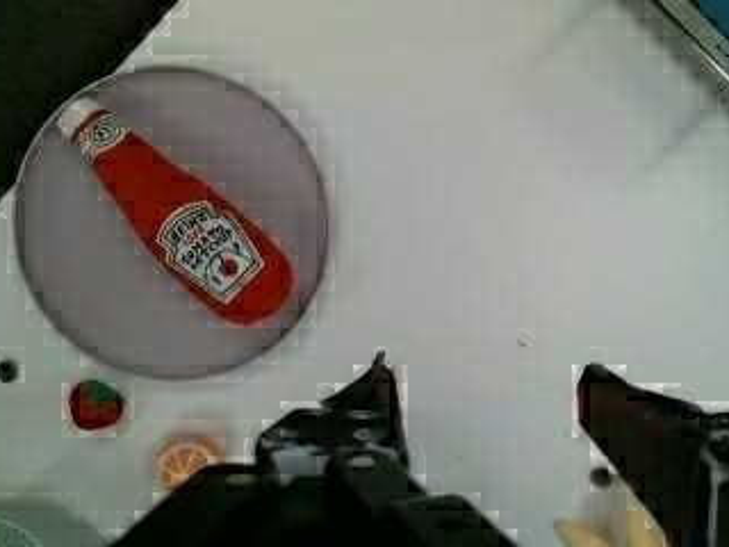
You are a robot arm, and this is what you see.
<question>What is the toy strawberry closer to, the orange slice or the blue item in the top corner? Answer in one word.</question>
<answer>Orange</answer>
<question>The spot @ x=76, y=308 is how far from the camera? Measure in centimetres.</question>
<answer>roughly 57.0 centimeters</answer>
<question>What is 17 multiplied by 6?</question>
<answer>17 multiplied by 6 is 102.</answer>
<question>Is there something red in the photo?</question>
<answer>Yes, there is something red in the photo.</answer>
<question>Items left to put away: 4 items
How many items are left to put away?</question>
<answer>4 items</answer>
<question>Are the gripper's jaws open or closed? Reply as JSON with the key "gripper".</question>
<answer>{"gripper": "open"}</answer>
